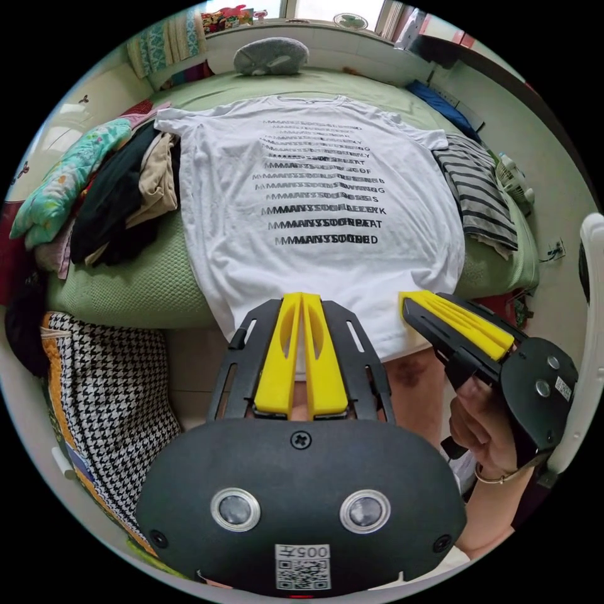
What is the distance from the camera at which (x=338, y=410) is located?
6.3 centimetres

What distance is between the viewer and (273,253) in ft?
0.893

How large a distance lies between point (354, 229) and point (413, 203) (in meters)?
0.167

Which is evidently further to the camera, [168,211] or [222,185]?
[222,185]

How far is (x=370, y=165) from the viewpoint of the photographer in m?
0.304

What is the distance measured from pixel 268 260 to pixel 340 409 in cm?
24.9

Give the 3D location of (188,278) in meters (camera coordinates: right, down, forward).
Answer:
(-0.198, -0.049, 0.262)

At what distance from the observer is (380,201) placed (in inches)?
11.24

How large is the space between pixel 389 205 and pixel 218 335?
0.760 metres

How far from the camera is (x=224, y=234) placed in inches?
10.49

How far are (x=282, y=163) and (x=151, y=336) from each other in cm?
76.5

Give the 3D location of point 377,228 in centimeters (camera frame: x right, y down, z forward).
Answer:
(12.7, -13.8, 27.8)

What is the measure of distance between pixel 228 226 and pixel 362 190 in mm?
258

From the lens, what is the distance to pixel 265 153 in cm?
27.8

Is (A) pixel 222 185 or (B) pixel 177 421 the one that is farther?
(B) pixel 177 421

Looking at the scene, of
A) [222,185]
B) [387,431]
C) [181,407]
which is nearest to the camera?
[387,431]

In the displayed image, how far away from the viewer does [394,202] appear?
0.288 metres

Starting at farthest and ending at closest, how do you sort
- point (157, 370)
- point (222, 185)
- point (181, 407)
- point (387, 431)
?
point (181, 407), point (157, 370), point (222, 185), point (387, 431)

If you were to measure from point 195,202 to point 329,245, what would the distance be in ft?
0.836

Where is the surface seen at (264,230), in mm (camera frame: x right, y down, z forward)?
(-66, -126, 272)

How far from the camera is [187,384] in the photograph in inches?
26.29

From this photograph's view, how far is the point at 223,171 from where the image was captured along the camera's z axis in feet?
0.862

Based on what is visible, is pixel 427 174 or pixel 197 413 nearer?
pixel 427 174
